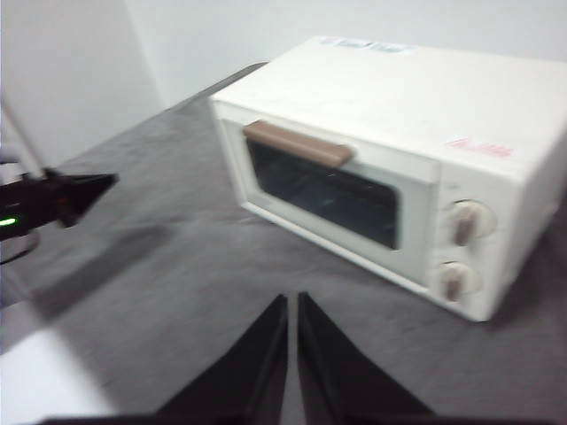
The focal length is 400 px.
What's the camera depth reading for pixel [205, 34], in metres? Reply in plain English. It's roughly 1.197 metres from the lens.
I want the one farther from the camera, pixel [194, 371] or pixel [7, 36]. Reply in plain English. pixel [7, 36]
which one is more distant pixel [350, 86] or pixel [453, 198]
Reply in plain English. Pixel [350, 86].
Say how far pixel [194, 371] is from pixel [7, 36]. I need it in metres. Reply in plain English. I'd say 1.263 metres.
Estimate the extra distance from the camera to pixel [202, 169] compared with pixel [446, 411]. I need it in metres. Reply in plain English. Depth difference is 0.381 metres.
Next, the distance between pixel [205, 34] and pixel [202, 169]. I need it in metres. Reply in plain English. Roughly 0.641 metres.
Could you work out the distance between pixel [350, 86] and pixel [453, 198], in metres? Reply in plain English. Around 0.187 metres, point to point.
